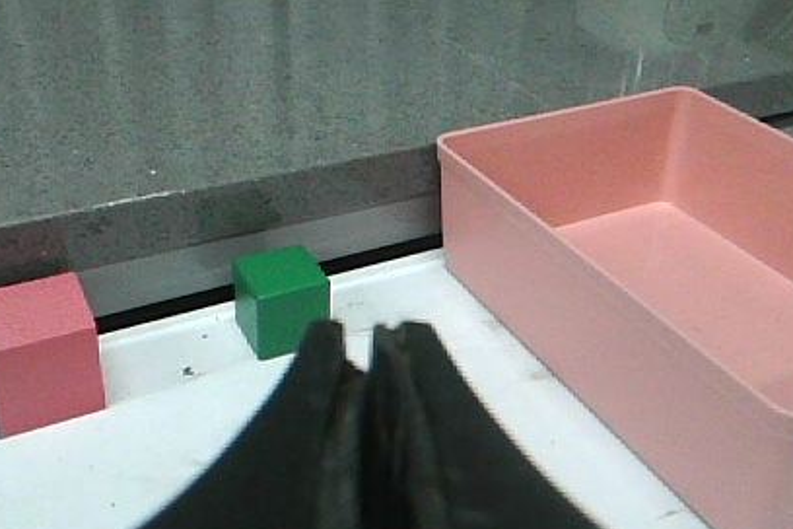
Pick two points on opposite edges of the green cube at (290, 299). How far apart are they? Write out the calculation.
Actual size ≈ 6.3 cm
Endpoints: (236, 310), (330, 291)
Size in pixels = √((330 - 236)² + (310 - 291)²) = 96 px
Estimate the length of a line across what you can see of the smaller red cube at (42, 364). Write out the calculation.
Actual size ≈ 8.2 cm
Endpoints: (25, 282), (55, 420)
Size in pixels = √((55 - 25)² + (420 - 282)²) = 141 px
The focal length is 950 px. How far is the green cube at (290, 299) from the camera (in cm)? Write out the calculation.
Distance = focal length · actual size / size in pixels = 950 · 6.3 / 96 = 62.3 cm
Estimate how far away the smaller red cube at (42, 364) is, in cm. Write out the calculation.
Distance = focal length · actual size / size in pixels = 950 · 8.2 / 141 = 55.2 cm
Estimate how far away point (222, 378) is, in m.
0.586
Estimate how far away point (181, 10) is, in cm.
90.8
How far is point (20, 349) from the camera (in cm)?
51.5
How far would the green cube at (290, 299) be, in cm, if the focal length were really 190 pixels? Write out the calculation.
Distance = focal length · actual size / size in pixels = 190 · 6.3 / 96 = 12.5 cm
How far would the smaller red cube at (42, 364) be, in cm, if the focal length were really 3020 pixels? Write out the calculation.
Distance = focal length · actual size / size in pixels = 3020 · 8.2 / 141 = 175.6 cm
